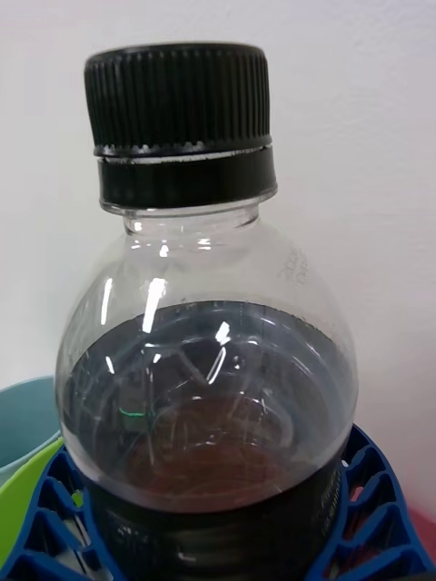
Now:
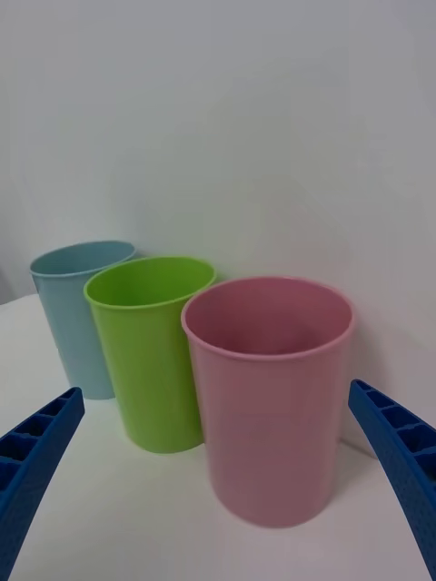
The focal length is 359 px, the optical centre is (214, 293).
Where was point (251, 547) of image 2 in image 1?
out of view
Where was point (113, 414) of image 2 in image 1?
out of view
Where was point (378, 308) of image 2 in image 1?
out of view
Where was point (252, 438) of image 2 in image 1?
out of view
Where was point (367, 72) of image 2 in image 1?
out of view
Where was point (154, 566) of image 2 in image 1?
out of view
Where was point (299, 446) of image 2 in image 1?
out of view
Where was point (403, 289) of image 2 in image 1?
out of view
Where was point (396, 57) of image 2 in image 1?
out of view
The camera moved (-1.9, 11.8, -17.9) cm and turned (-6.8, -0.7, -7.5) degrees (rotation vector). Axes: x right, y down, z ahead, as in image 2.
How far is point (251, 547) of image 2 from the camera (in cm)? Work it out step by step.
In image 1: out of view, so can't triangulate
Estimated depth ~ 35.5 cm
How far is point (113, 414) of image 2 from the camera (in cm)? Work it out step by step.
In image 1: out of view, so can't triangulate
Estimated depth ~ 54.6 cm
